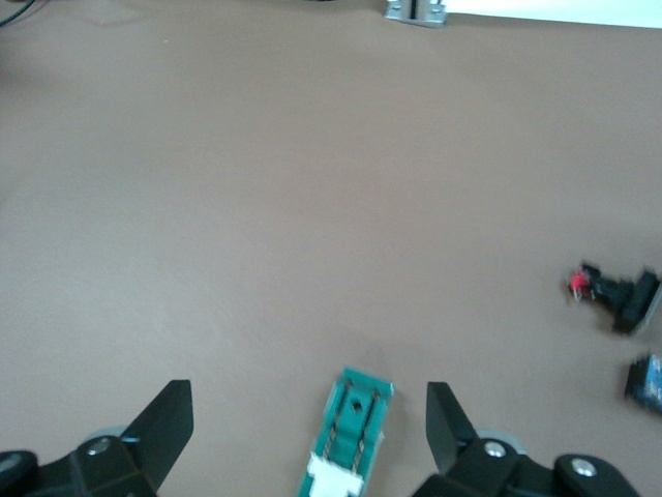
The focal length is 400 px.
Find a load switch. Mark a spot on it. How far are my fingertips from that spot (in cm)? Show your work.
Where the fingertips would meet: pixel (309, 404), depth ~ 16.4 cm
Load switch: pixel (349, 435), depth ~ 28.9 cm
Ahead = object depth - fingertip depth = 28.9 - 16.4 = 12.5 cm
Right of the fingertips ~ 2.1 cm
Down from the fingertips ~ 7.0 cm
Distance = sqrt(ahead**2 + right**2 + down**2) = sqrt(12.5**2 + 2.1**2 + 7.0**2) = 14.5 cm
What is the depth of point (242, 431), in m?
0.336
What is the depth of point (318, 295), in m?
0.387
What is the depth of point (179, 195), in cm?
46.0
